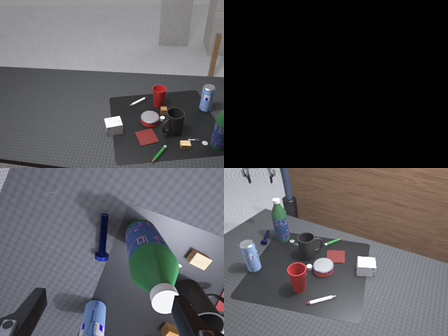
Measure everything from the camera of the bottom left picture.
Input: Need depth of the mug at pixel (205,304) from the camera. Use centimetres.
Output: Roughly 34.6 cm.
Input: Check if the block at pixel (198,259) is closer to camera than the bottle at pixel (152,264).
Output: Nope.
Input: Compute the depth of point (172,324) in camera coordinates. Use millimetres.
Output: Roughly 485 mm.
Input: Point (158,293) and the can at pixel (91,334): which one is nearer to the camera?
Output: Point (158,293).
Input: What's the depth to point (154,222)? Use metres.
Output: Roughly 0.364 m.
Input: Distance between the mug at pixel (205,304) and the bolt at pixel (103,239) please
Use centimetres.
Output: Roughly 23.4 cm.
